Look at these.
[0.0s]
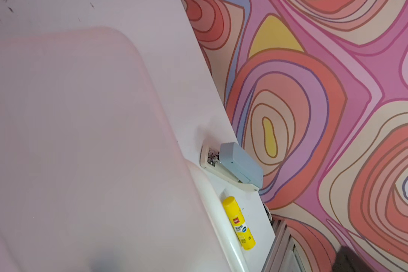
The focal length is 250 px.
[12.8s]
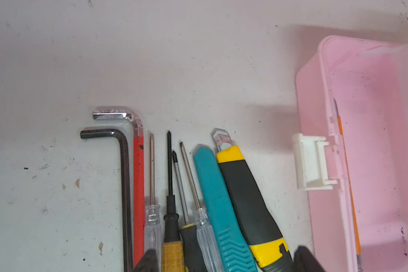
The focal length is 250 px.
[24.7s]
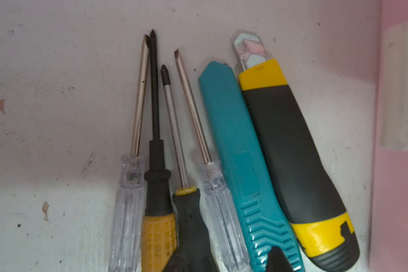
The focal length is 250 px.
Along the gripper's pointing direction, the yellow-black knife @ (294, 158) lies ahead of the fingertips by 0.075 metres.
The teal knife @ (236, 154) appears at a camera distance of 0.162 metres.
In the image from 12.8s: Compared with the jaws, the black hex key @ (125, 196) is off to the left.
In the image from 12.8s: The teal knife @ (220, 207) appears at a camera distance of 0.274 metres.
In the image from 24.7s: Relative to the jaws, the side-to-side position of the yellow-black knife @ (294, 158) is 0.048 metres to the right.
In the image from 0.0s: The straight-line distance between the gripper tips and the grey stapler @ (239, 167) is 0.342 metres.
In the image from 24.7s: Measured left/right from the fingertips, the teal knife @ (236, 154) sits 0.009 metres to the right.
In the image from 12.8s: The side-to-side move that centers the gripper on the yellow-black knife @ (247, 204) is 0.029 metres to the right.
